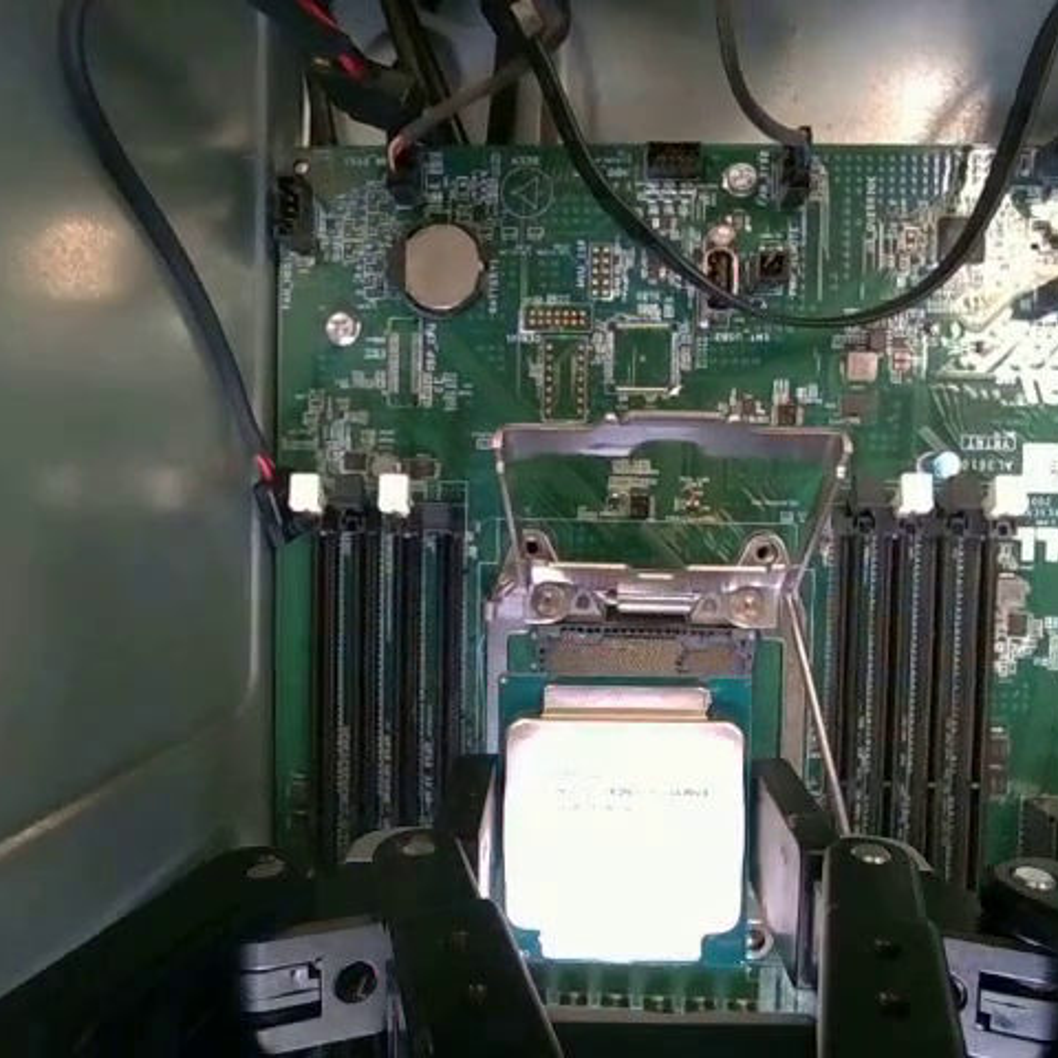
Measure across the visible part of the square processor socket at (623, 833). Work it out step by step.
Real span: about 4.3 cm
Endpoints: (623, 688), (623, 962)
Span in the image = 962 - 688 = 274 px
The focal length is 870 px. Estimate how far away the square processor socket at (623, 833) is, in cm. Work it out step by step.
Distance = focal length * real span / span in the image = 870 * 4.3 / 274 = 13.7 cm
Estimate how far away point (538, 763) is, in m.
0.138
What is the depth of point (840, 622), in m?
0.207
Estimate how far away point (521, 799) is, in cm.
13.8
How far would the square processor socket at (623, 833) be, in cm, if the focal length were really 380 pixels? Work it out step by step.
Distance = focal length * real span / span in the image = 380 * 4.3 / 274 = 6.0 cm
